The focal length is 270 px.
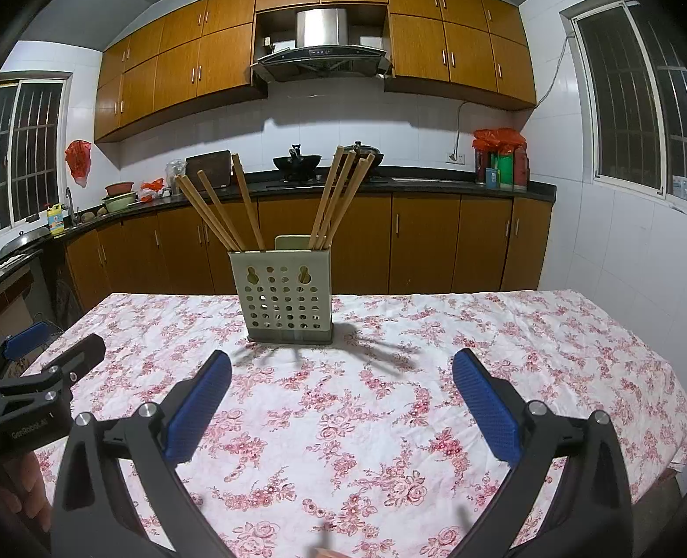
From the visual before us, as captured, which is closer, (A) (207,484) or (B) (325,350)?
(A) (207,484)

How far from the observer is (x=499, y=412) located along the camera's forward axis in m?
0.071

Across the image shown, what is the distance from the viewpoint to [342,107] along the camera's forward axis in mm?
1706

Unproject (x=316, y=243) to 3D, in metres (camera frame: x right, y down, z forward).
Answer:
(-0.032, -0.042, 0.318)

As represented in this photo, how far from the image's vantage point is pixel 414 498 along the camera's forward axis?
0.167 meters

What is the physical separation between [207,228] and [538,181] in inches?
91.38

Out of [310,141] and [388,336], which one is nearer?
[388,336]

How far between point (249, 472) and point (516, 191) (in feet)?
6.095

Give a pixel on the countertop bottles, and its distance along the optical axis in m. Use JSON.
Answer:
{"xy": [499, 163], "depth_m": 1.637}

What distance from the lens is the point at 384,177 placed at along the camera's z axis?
1.808 m

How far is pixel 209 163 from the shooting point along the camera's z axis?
71.09 inches

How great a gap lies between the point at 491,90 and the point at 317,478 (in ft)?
6.893

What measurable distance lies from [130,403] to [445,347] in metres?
0.450

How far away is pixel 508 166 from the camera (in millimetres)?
1604

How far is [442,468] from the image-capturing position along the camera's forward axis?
7.52 inches

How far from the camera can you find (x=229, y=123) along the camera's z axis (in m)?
1.730

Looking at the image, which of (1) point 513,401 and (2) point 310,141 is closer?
(1) point 513,401

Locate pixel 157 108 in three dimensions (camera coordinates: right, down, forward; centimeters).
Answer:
(-137.1, -125.9, 132.0)
